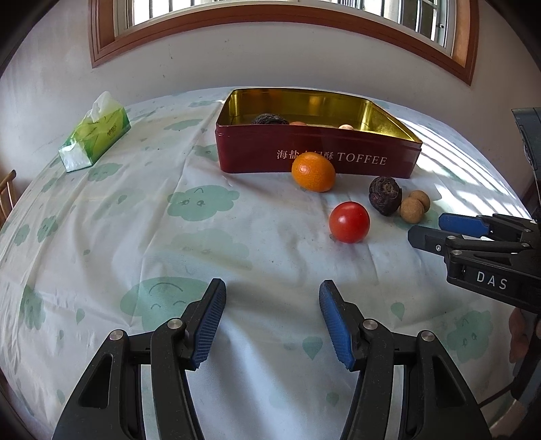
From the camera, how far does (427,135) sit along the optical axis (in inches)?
13.65

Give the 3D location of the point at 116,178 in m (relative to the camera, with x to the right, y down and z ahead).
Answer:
(-0.196, -0.064, 0.205)

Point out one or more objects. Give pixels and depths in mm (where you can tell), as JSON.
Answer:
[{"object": "dark wrinkled fruit", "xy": [384, 195], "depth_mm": 162}, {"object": "green tissue pack", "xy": [94, 135]}, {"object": "dark red TOFFEE tin", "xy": [338, 162], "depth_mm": 199}, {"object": "cloud-print cloth", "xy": [168, 237], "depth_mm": 149}, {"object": "red tomato", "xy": [349, 222], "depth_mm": 134}]

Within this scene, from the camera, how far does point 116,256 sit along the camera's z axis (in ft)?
0.440

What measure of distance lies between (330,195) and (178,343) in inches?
6.59

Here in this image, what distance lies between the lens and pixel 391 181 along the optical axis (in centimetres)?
16.6

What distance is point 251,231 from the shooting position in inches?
6.11

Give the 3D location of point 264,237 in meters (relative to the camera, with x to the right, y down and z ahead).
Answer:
(-0.005, 0.006, 0.152)

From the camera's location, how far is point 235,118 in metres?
0.302

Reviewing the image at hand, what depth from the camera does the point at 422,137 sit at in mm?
328

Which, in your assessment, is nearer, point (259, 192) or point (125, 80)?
point (259, 192)

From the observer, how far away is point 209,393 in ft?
0.268

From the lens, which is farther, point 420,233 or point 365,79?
point 365,79

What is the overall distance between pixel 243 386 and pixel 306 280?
0.076 meters

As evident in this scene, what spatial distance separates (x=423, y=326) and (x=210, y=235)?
0.171 meters

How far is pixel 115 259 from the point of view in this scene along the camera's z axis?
0.433 feet

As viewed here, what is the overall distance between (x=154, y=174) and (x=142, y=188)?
2.6 centimetres

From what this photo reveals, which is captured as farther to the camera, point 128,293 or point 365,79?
point 365,79
